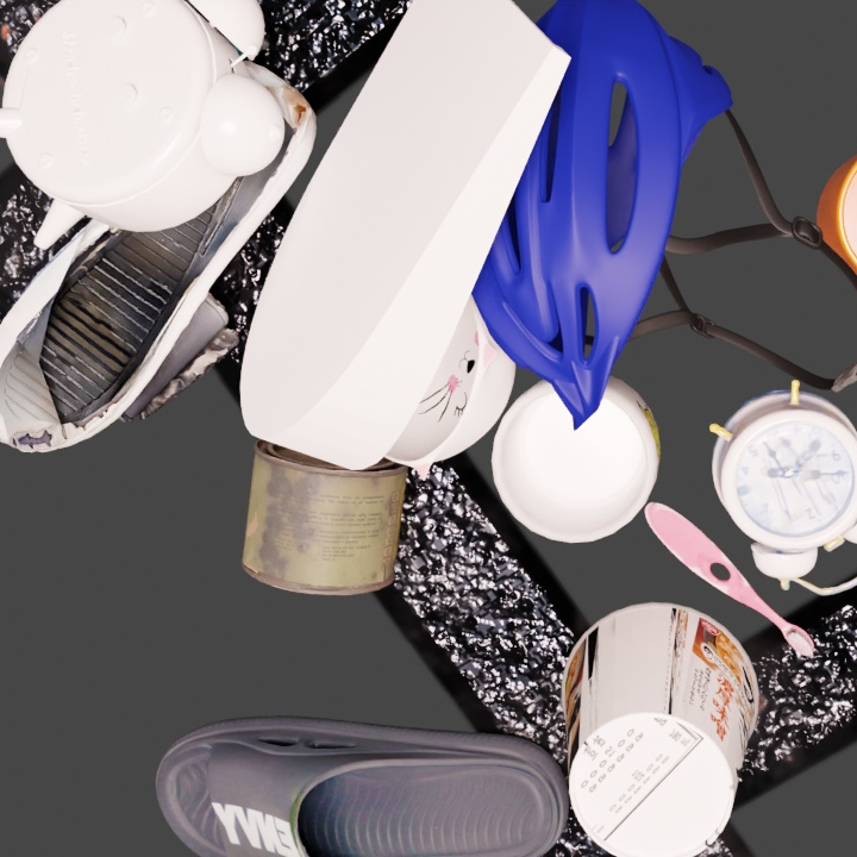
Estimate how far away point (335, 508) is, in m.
0.606
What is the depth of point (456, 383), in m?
0.601
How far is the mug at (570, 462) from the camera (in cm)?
62.9
